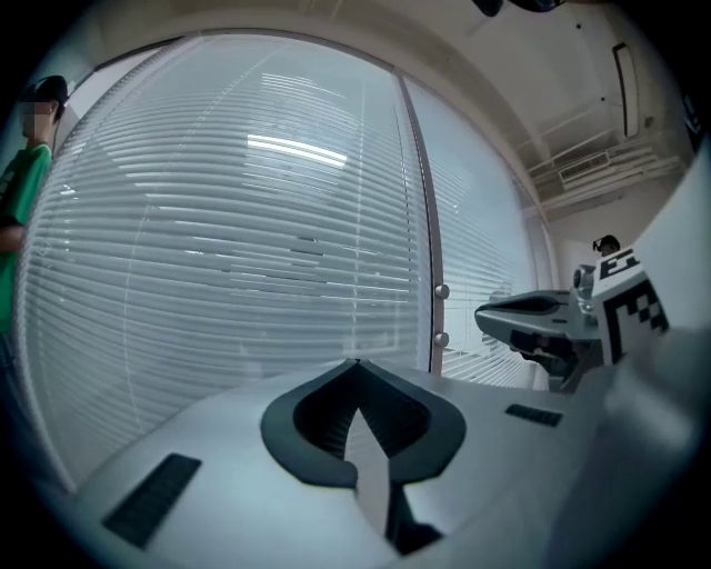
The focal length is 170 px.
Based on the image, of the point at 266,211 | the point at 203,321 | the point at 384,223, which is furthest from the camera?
the point at 384,223

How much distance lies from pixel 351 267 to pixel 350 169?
0.644ft

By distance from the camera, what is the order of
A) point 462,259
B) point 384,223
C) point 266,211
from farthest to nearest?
1. point 462,259
2. point 384,223
3. point 266,211

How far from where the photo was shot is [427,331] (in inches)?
12.69

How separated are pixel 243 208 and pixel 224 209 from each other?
0.090 feet

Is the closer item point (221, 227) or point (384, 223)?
point (221, 227)

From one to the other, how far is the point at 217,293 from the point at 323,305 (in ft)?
0.475

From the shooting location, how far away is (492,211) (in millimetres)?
541

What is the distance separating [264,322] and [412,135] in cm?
61.4

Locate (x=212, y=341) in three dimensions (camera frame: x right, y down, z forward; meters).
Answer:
(-0.183, 0.075, 0.169)

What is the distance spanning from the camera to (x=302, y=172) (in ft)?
0.804

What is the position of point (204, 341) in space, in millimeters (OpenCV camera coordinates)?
(-193, 76, 165)

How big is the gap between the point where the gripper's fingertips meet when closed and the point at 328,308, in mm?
140

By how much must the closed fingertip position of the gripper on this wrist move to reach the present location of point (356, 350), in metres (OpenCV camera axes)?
(-0.008, 0.053, 0.140)

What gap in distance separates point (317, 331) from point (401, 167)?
1.341 feet

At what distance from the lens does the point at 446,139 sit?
1.583 ft

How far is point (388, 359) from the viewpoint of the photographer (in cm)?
27.4

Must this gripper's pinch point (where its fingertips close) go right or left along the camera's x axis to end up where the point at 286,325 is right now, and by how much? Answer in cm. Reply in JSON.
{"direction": "left", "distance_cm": 10.2}

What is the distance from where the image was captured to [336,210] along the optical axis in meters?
0.267

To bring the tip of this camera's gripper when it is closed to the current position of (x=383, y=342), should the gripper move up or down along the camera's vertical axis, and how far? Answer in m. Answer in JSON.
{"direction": "down", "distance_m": 0.049}

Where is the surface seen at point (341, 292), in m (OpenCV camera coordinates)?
(-0.022, 0.015, 0.252)

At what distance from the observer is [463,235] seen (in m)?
0.421

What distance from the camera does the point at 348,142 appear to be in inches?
11.69

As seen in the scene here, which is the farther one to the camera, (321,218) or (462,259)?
(462,259)

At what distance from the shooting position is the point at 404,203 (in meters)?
0.341

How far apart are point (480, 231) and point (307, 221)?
54.1 cm

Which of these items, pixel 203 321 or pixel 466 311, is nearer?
pixel 203 321
